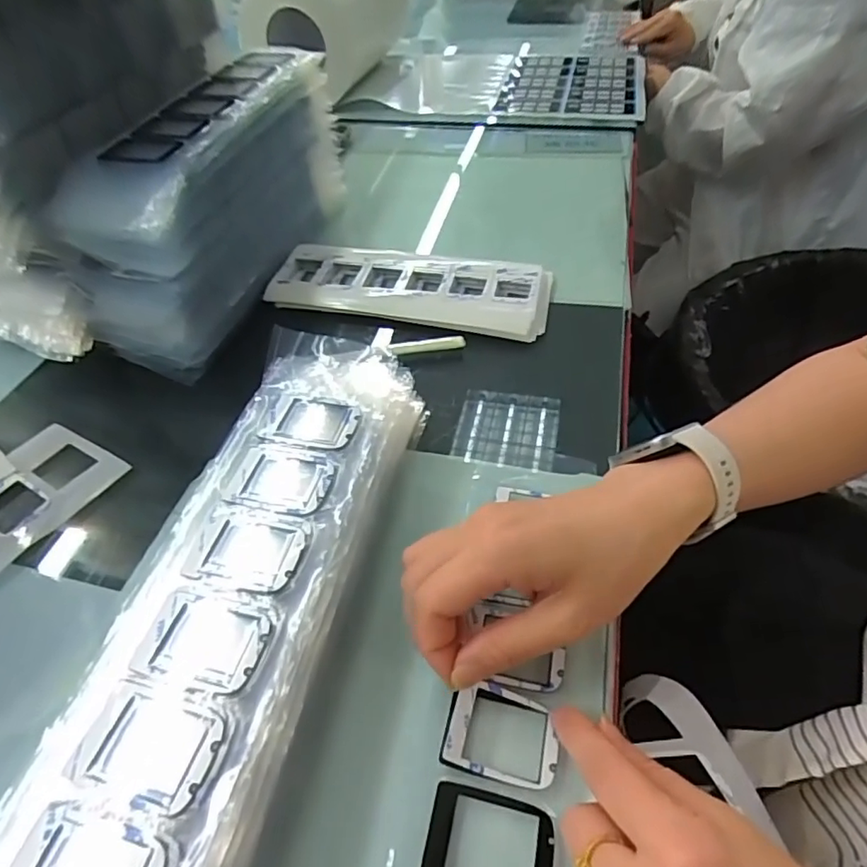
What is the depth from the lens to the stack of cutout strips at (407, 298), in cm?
49.2
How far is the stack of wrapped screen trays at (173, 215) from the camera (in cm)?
48.8
